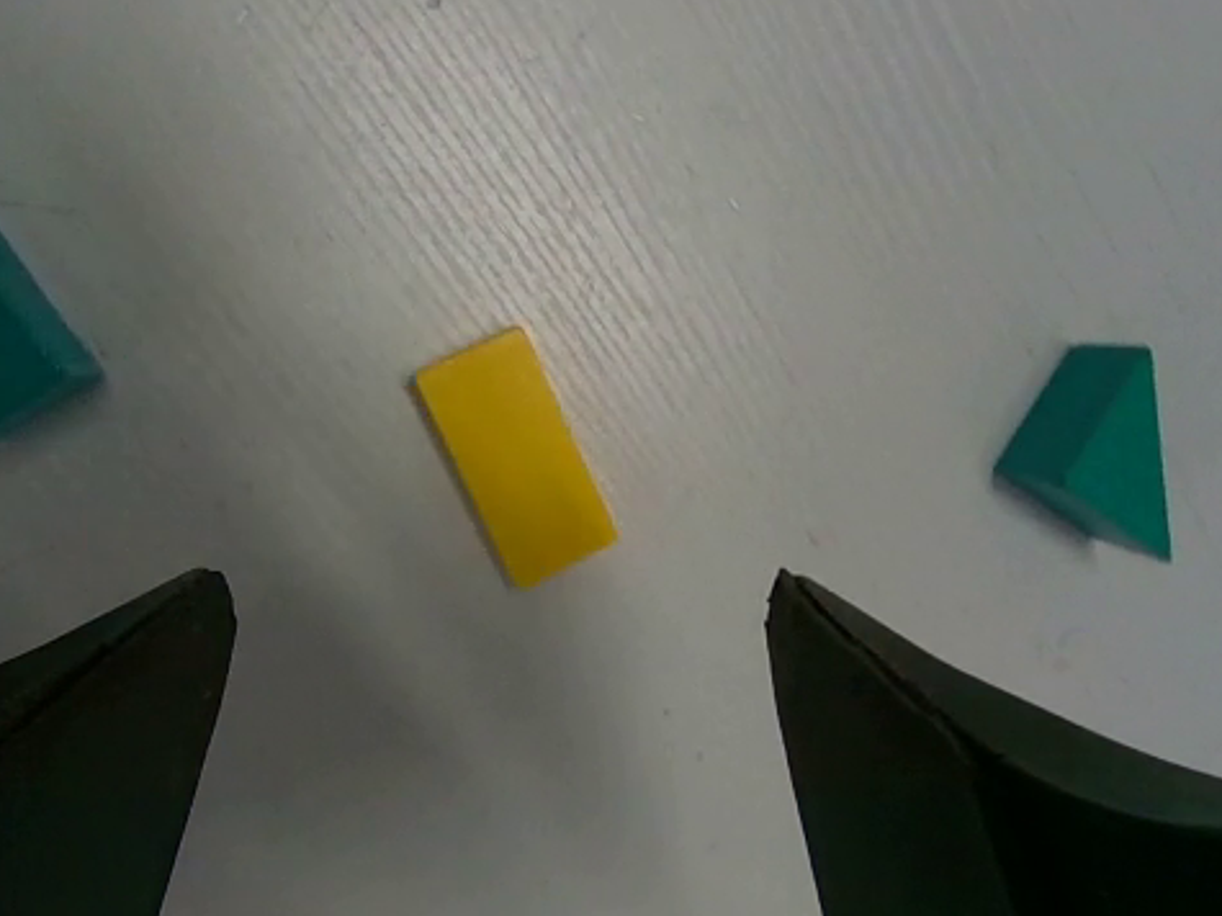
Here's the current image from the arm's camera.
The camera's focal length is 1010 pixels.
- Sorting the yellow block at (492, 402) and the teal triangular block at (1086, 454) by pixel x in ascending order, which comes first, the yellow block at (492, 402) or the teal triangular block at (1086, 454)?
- The yellow block.
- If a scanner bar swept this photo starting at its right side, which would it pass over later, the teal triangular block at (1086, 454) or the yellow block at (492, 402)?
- The yellow block.
